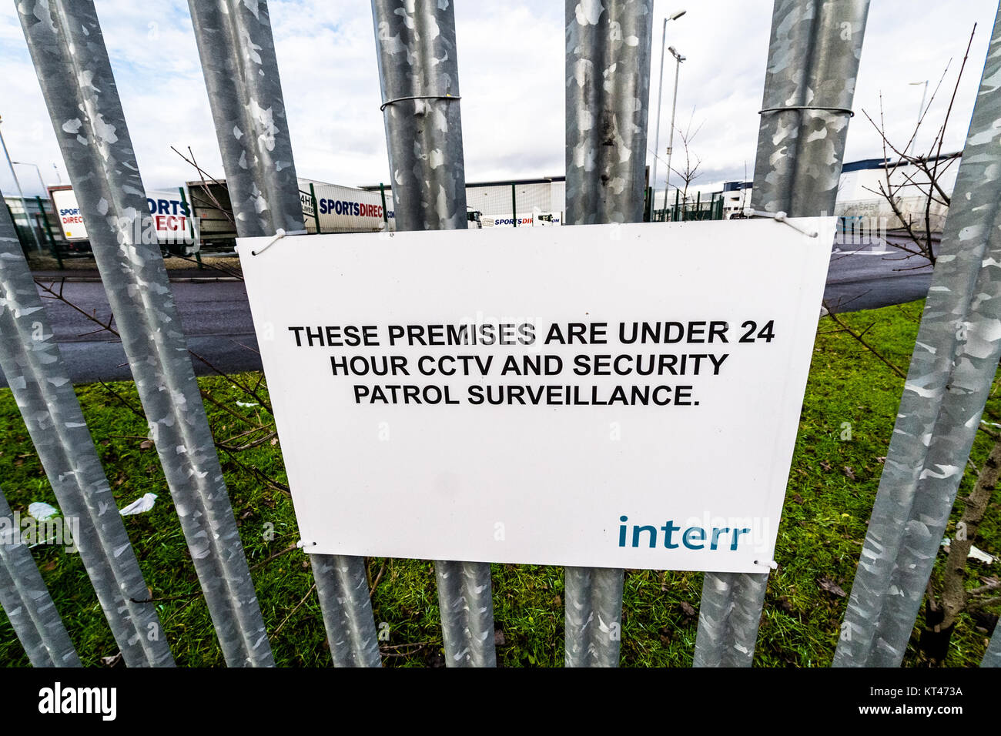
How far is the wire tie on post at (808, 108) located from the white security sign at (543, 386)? 325mm
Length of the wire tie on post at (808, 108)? 80mm
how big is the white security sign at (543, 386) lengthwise 504mm
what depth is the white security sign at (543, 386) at 486mm
